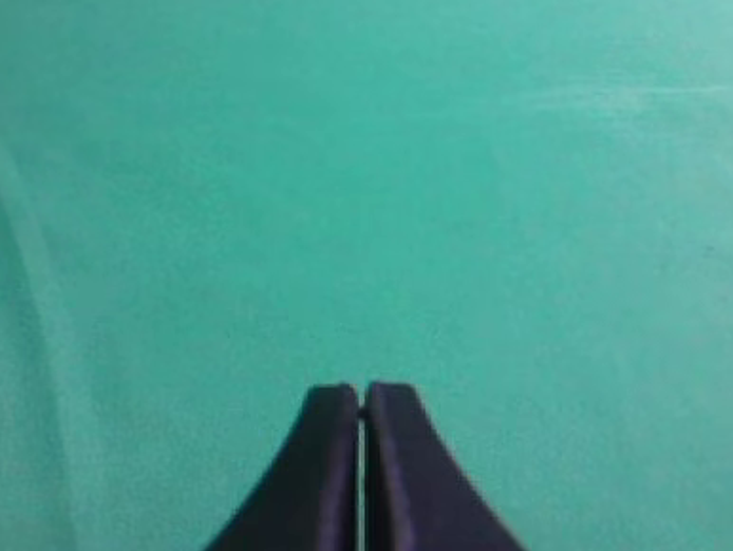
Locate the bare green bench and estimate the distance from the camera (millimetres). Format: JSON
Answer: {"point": [312, 76], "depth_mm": 396}
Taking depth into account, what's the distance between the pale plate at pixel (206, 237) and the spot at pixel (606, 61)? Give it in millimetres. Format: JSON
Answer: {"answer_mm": null}
